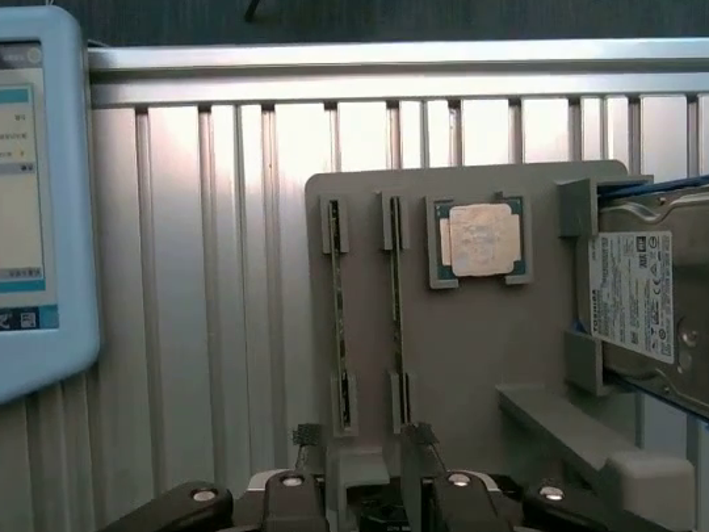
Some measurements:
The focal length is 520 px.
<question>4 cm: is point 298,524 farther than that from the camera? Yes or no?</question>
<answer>Yes</answer>
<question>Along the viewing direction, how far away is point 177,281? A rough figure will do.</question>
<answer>Point 177,281 sits about 33 cm away.</answer>
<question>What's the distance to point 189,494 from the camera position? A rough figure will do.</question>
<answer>It's about 9 cm away.</answer>
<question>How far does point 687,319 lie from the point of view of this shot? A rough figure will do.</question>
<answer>About 23 cm.</answer>
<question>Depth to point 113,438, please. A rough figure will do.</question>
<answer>Its depth is about 33 cm.</answer>
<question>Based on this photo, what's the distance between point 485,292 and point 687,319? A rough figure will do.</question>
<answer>I'd say 12 cm.</answer>
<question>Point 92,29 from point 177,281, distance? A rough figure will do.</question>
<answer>roughly 106 cm</answer>
